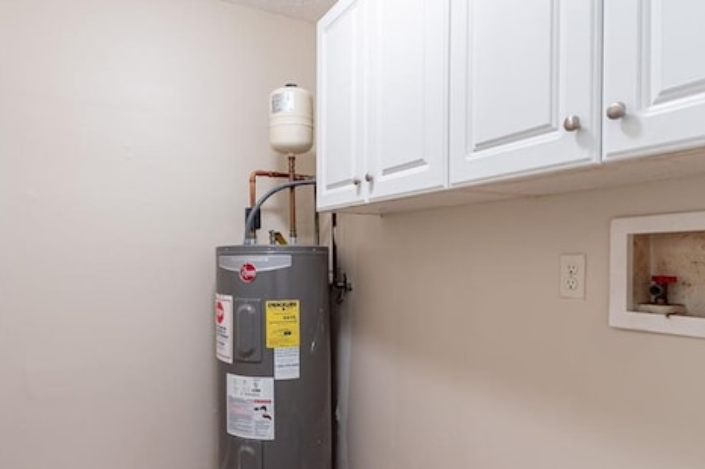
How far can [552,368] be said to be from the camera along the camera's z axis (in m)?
1.38

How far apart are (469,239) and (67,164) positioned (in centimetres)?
170

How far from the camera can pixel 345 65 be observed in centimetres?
171

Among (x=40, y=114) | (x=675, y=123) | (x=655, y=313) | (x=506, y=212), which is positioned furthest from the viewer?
(x=40, y=114)

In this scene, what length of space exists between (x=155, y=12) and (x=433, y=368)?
1.99m

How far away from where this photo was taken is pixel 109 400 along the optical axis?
212 centimetres

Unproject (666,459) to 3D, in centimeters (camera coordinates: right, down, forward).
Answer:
(70, 50, 112)

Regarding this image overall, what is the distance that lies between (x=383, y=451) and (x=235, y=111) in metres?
1.73

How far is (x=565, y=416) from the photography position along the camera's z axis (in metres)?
1.34

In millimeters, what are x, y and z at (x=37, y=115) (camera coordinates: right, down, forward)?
(-1327, -499, 2003)

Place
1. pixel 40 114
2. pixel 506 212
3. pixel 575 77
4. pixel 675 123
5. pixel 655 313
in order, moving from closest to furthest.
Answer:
pixel 675 123
pixel 575 77
pixel 655 313
pixel 506 212
pixel 40 114

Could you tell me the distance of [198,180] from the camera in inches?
91.9

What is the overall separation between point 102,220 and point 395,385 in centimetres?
145

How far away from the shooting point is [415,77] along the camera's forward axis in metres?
1.38

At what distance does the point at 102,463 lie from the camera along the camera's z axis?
2105 mm

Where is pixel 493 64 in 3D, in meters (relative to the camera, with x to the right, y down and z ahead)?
(0.32, -0.38, 1.12)

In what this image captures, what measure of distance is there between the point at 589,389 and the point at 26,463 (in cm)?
214

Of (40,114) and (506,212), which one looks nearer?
(506,212)

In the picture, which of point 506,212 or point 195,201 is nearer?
point 506,212

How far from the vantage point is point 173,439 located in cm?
226

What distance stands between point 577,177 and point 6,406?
2234mm

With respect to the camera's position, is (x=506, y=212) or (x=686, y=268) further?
(x=506, y=212)

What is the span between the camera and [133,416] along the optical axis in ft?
7.12
